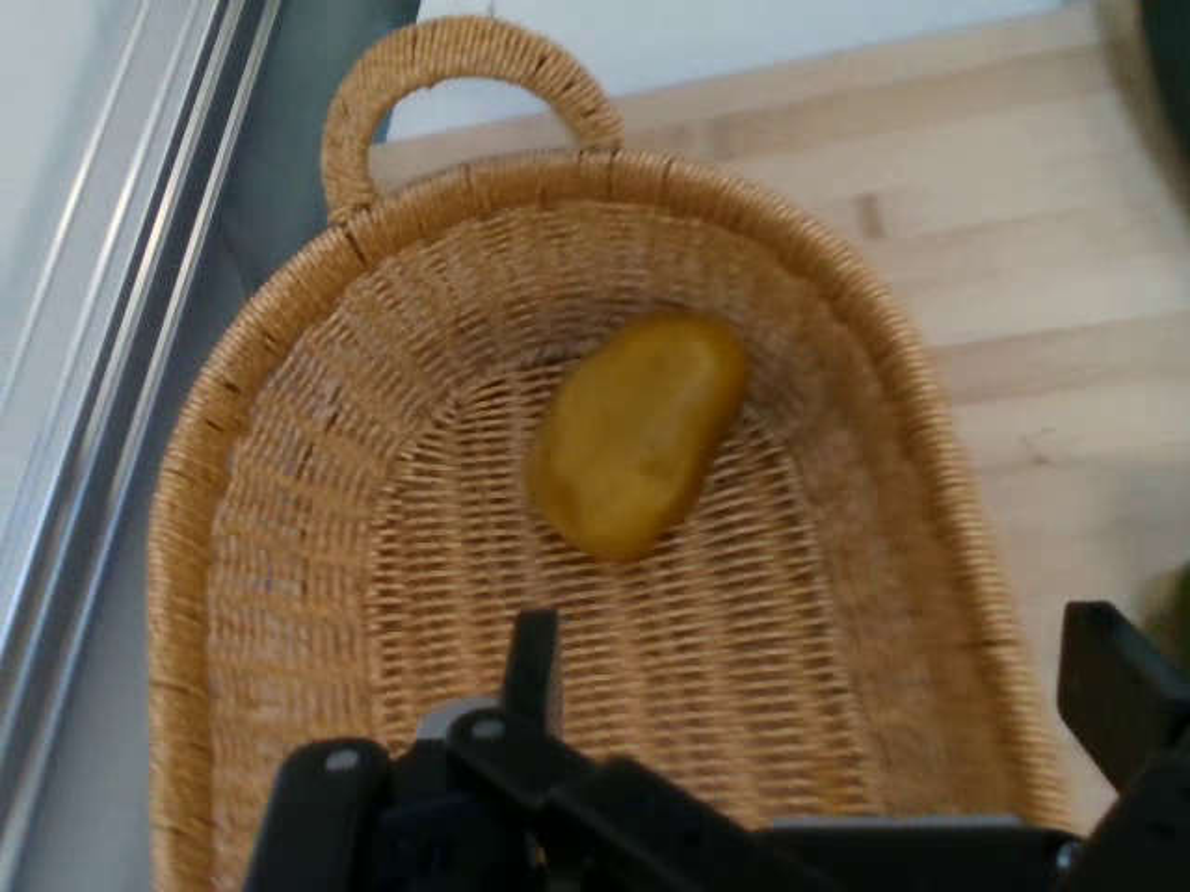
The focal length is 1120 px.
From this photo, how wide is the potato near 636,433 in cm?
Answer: around 6 cm
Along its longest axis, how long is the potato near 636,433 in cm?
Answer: around 9 cm
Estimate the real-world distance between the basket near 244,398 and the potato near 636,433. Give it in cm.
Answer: around 15 cm
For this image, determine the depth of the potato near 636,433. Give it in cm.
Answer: around 37 cm
